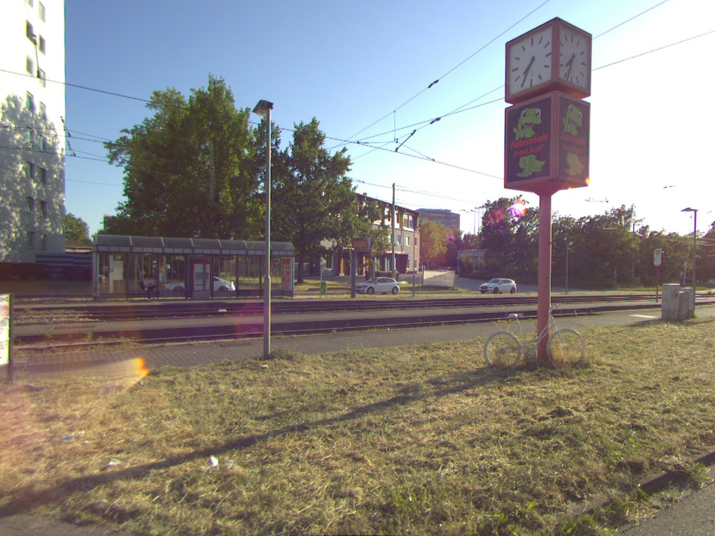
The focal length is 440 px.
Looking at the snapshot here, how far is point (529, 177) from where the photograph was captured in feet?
23.3

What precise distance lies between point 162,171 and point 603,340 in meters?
32.6

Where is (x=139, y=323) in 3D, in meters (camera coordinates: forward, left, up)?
(11.73, 5.76, -1.40)

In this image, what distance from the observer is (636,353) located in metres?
8.12

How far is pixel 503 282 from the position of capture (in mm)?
45866

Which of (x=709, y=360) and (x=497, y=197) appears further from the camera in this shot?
(x=497, y=197)

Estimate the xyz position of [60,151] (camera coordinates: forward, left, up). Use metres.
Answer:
(46.35, 30.87, 11.66)

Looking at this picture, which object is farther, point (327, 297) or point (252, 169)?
point (252, 169)

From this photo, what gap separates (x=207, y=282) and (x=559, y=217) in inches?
2581

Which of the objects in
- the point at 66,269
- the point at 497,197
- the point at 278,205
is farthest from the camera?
the point at 497,197

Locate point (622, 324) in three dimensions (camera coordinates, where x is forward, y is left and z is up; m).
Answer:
(13.40, -8.16, -1.68)

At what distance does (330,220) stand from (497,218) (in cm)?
4142

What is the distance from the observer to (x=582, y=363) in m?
6.85

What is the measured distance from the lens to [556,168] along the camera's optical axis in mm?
6745

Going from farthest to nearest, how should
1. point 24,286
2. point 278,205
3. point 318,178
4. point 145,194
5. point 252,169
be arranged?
point 278,205
point 318,178
point 252,169
point 145,194
point 24,286

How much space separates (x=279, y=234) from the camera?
1454 inches

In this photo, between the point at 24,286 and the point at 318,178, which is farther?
the point at 318,178

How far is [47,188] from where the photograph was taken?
4313 cm

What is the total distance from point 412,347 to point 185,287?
58.5 ft

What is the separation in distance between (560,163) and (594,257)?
238 ft

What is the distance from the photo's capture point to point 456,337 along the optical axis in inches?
405

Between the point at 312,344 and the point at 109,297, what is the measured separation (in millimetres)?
15240

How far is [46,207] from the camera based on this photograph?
4300 cm
